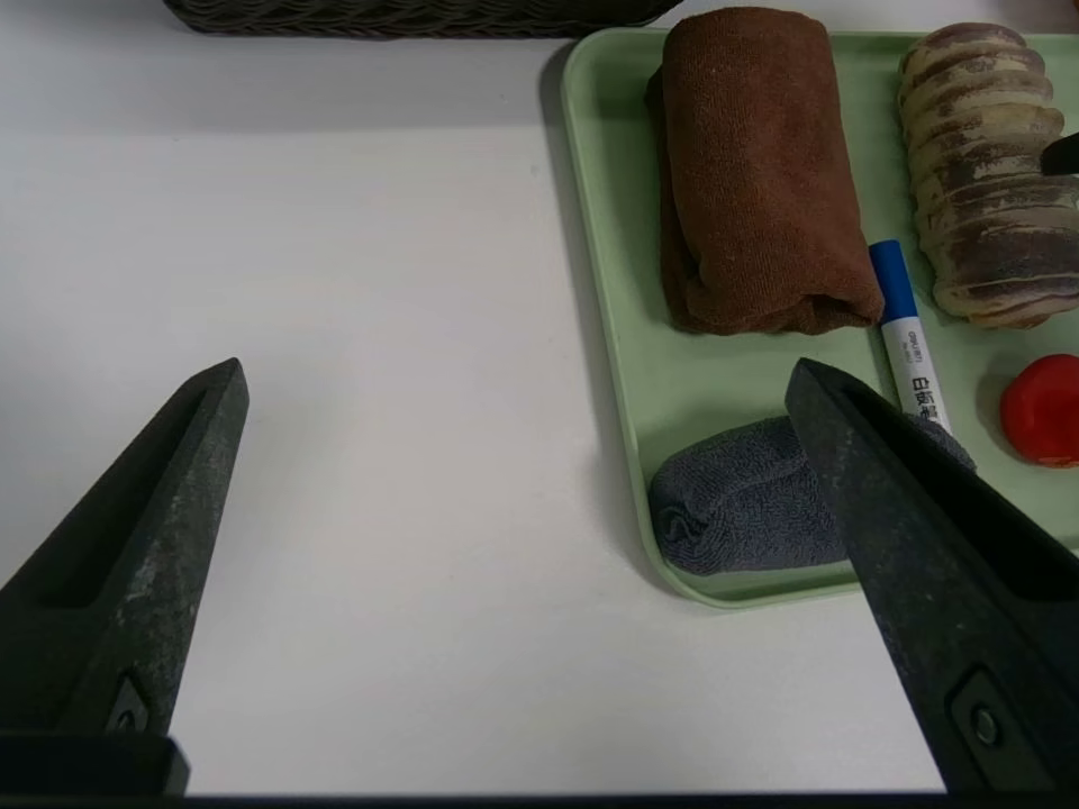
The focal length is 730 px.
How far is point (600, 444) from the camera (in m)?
0.304
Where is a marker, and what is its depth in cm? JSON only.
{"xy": [910, 361], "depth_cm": 32.0}
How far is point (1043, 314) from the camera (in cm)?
32.2
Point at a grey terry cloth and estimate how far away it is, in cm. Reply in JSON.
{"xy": [741, 512], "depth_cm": 25.1}
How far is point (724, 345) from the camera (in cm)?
32.3
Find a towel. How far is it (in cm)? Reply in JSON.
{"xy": [760, 237], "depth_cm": 27.8}
